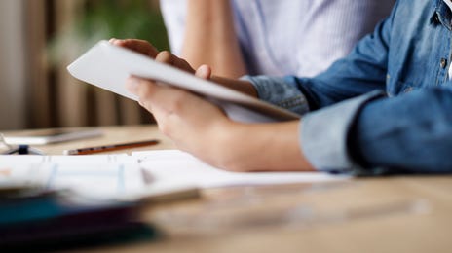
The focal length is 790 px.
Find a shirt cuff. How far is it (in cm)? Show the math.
Pixel: (333, 136)
Edge pixels: (321, 170), (349, 99)
Apparent size = √((349 − 321)² + (170 − 99)²) = 76 px
Actual size ≈ 7.4 cm
Distance from the camera = focal length × actual size / apparent size = 790 × 7.4 / 76 = 76.9 cm
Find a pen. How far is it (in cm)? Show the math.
Pixel: (110, 147)
Edge pixels: (63, 153), (158, 141)
Apparent size = √((158 − 63)² + (153 − 141)²) = 96 px
Actual size ≈ 12.8 cm
Distance from the camera = focal length × actual size / apparent size = 790 × 12.8 / 96 = 105.3 cm
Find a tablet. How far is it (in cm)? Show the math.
Pixel: (131, 62)
Edge pixels: (75, 60), (299, 117)
Apparent size = √((299 − 75)² + (117 − 60)²) = 231 px
Actual size ≈ 24.1 cm
Distance from the camera = focal length × actual size / apparent size = 790 × 24.1 / 231 = 82.4 cm
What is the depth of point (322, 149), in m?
0.771
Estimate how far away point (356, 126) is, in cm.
76.2
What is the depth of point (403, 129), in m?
0.749
